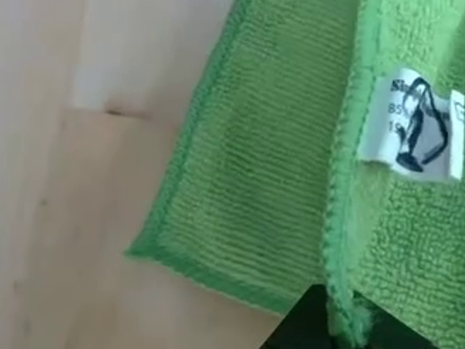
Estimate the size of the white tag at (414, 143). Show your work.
Physical size ≈ 2.4 cm
Endpoints: (405, 175), (431, 88)
Size in pixels = √((431 − 405)² + (175 − 88)²) = 91 px
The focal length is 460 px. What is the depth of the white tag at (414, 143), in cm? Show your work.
Depth = focal length × physical size ÷ size in pixels = 460 × 2.4 ÷ 91 = 12.1 cm
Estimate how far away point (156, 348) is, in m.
0.126
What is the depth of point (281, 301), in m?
0.120
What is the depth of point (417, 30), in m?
0.122
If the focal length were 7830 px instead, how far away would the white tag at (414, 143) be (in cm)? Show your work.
Depth = focal length × physical size ÷ size in pixels = 7830 × 2.4 ÷ 91 = 206.5 cm
